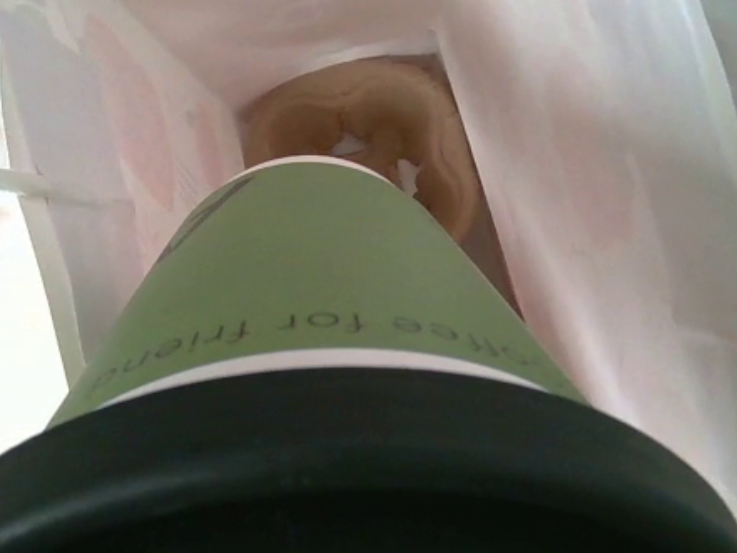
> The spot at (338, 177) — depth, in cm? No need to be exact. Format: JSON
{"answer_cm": 12}
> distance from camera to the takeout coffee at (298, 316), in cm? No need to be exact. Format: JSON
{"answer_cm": 7}
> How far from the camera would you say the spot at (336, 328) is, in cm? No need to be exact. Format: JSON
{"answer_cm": 6}
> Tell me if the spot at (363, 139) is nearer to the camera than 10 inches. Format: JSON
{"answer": false}
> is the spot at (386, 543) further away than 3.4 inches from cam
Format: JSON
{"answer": false}
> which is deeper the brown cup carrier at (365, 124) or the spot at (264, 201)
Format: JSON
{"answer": "brown cup carrier at (365, 124)"}
